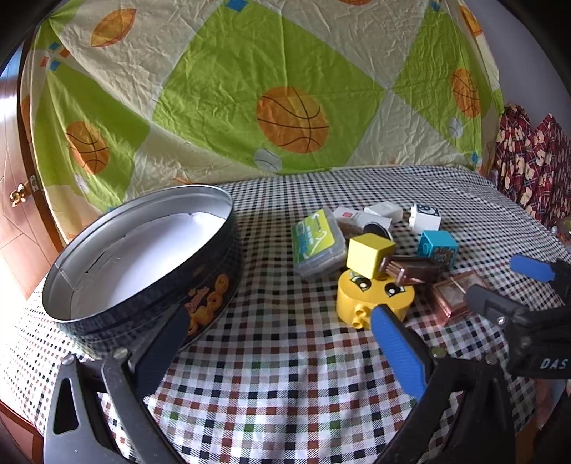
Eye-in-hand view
camera-to-pixel column 419, row 235 distance (inches):
10
depth to pixel column 101, row 269 (inches):
10
pixel column 166, row 357 depth (from camera) (inches):
3
depth reading for pixel column 120, row 297 (inches):
8
camera-to-pixel column 361, row 423 distance (inches):
4
pixel column 211, row 82 depth (inches):
13
